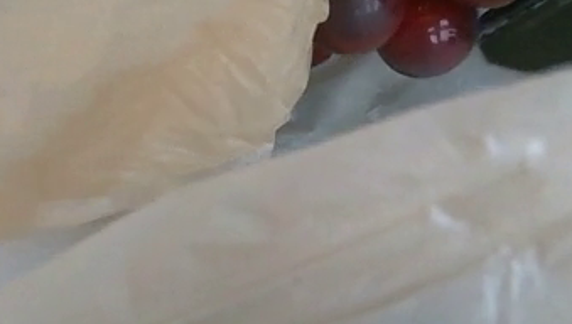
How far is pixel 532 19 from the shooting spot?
135 mm

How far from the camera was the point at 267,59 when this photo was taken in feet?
0.419

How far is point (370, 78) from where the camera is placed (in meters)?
0.157

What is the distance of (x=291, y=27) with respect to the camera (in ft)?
0.415

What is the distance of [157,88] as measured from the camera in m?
0.132

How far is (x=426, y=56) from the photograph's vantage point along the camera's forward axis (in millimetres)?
142

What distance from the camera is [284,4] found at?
125 mm

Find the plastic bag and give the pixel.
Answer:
(188, 255)
